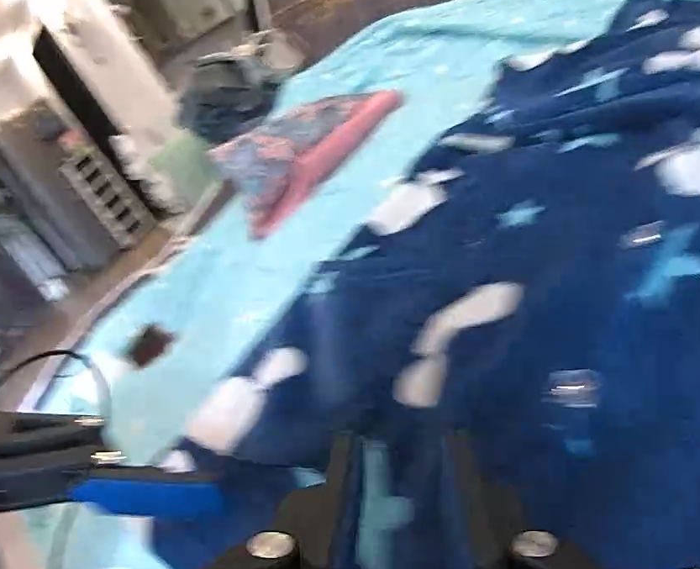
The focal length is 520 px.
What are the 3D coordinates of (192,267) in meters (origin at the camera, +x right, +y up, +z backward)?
(-0.325, 0.037, -1.043)

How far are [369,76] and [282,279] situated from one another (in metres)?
0.799

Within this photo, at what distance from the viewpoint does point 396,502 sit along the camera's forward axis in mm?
180

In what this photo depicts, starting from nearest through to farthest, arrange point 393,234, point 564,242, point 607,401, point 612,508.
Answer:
point 612,508
point 607,401
point 564,242
point 393,234

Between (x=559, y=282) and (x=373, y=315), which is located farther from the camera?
(x=373, y=315)

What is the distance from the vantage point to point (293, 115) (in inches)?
32.02

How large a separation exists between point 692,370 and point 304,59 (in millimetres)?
1457

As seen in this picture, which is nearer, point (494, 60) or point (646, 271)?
point (646, 271)

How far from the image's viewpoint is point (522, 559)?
0.071 meters

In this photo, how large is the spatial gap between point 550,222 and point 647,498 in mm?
166

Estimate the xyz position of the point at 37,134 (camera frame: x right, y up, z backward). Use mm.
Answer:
(-2411, 1165, -3355)

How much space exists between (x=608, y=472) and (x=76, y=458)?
0.688 feet

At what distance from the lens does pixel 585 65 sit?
14.07 inches

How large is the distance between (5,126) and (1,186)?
48.9 centimetres

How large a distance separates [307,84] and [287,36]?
22.9 cm

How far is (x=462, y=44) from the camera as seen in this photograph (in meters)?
0.916

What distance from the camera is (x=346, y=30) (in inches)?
52.59

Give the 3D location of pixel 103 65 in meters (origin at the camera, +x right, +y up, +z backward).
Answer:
(-1.629, 1.431, -2.917)

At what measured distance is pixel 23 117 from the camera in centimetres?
327.6

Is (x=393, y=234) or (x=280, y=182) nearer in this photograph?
(x=393, y=234)

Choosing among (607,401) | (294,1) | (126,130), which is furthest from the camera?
(126,130)

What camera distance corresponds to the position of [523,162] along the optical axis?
33.4cm

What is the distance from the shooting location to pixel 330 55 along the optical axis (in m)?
1.346
